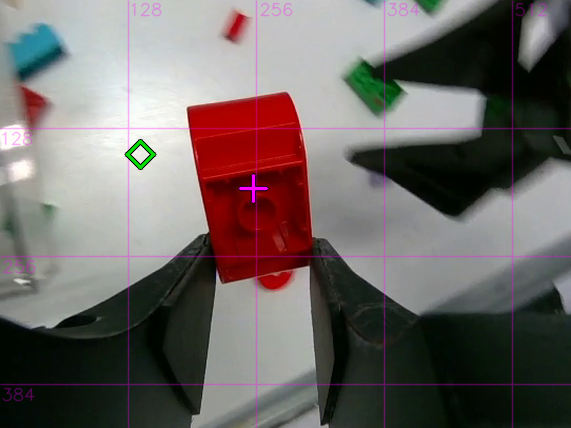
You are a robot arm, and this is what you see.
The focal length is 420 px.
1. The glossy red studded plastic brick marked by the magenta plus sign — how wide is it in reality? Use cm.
Best guess: 3.1 cm.
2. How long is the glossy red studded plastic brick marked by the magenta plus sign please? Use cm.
Roughly 5.7 cm at its longest.
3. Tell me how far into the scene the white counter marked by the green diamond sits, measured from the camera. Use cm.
It's 41.2 cm away.
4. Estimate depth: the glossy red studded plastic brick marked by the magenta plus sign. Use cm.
12.3 cm or so.
